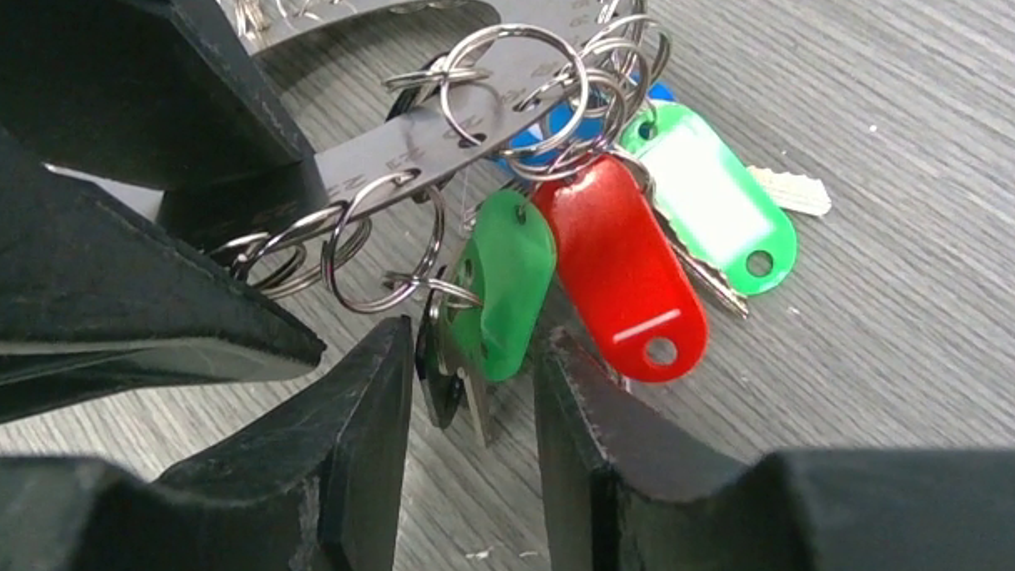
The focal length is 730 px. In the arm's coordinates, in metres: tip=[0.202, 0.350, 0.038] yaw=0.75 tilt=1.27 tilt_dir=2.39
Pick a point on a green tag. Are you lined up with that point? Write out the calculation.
Green tag: pixel (510, 254)
Spot straight below the gripper: (468, 342)
Offset right in the image ≈ 0.012 m
Offset up in the image ≈ 0.011 m
Image right, in the arm's axes = (cos(yaw), sin(yaw)) = (cos(0.75), sin(0.75)) = (0.732, 0.682)
Image up, in the arm's axes = (-sin(yaw), cos(yaw)) = (-0.682, 0.732)
Move = offset right × image right + offset up × image up = 0.012 × (0.732, 0.682) + 0.011 × (-0.682, 0.732) = (0.001, 0.016) m
New position = tip + move = (0.202, 0.350) + (0.001, 0.016) = (0.203, 0.366) m
Length of the move = √(0.001² + 0.016²) = 0.016 m
Lined up (within 0.02 m)? 0.016 < 0.02, so yes
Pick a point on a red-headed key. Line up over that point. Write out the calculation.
Red-headed key: pixel (623, 277)
Spot straight below the gripper: (468, 342)
Offset right in the image ≈ 0.032 m
Offset up in the image ≈ 0.007 m
Image right, in the arm's axes = (cos(yaw), sin(yaw)) = (cos(0.75), sin(0.75)) = (0.732, 0.682)
Image up, in the arm's axes = (-sin(yaw), cos(yaw)) = (-0.682, 0.732)
Move = offset right × image right + offset up × image up = 0.032 × (0.732, 0.682) + 0.007 × (-0.682, 0.732) = (0.019, 0.027) m
New position = tip + move = (0.202, 0.350) + (0.019, 0.027) = (0.221, 0.377) m
Length of the move = √(0.019² + 0.027²) = 0.033 m
Lined up to begin with (within 0.02 m)? 0.033 ≥ 0.02, so no
